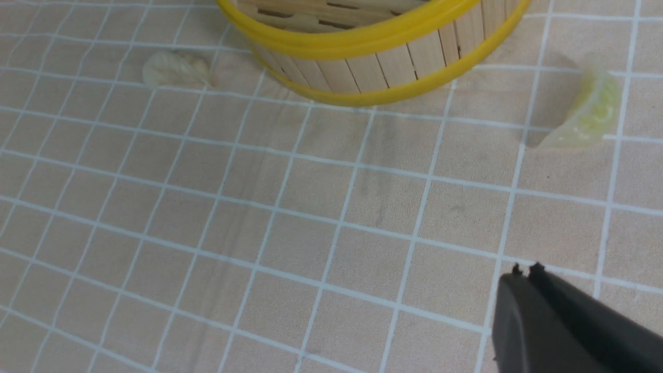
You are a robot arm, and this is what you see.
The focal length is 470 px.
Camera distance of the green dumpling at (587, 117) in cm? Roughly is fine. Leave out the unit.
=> 26
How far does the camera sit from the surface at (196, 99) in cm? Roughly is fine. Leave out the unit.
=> 41
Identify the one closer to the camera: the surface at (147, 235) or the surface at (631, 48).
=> surface at (631, 48)
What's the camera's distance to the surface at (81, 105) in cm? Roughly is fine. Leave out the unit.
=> 47
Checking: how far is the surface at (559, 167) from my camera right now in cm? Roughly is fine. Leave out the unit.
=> 28
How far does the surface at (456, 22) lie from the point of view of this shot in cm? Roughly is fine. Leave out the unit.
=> 27
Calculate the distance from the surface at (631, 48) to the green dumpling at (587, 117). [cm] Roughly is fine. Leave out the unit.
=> 7
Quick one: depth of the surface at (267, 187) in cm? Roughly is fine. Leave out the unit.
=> 35
